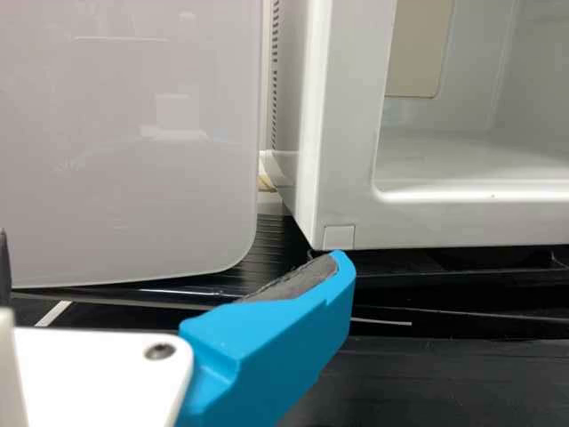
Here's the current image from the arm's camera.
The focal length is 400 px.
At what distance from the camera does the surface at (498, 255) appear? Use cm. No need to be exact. Approximately 31 centimeters.
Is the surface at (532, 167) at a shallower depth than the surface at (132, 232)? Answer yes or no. No.
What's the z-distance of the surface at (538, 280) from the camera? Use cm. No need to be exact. Approximately 31 centimeters.
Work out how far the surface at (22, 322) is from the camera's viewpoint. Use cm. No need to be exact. Approximately 33 centimeters.
